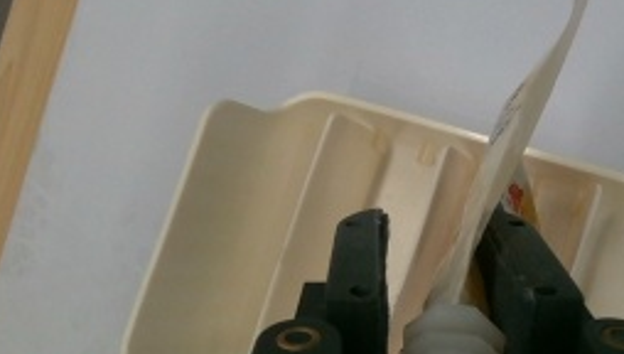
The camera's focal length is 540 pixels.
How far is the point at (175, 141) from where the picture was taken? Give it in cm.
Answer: 32.7cm from the camera.
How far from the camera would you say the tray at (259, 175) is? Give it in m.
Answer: I'd estimate 0.239m.
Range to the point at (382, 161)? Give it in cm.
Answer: Roughly 26.4cm.
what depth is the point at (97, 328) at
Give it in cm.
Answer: About 33.1cm from the camera.
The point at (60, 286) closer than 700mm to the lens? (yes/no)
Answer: yes
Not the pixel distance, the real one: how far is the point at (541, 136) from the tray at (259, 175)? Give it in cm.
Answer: 13.1cm or so.
